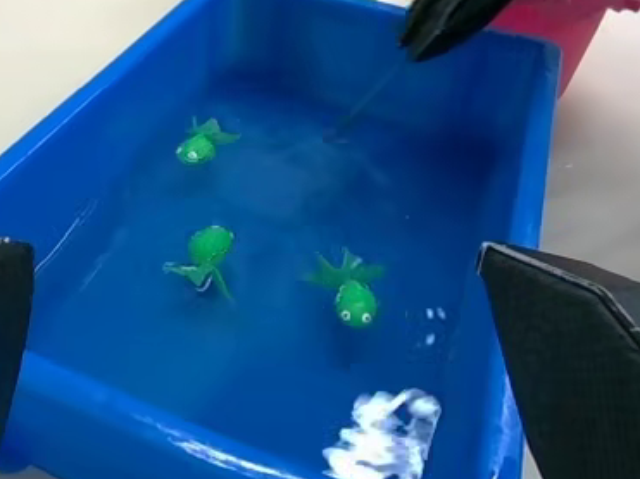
Guess how far point (340, 466) is from the lens.
9.4 inches.
Okay, point (245, 55) versus point (537, 293): which one's closer to the camera?
Point (537, 293).
Is the separation between point (171, 274) and the camera under 20 inches? Return a boolean.
True
Along the viewing direction, how far away is point (30, 273)?
3.7 inches.
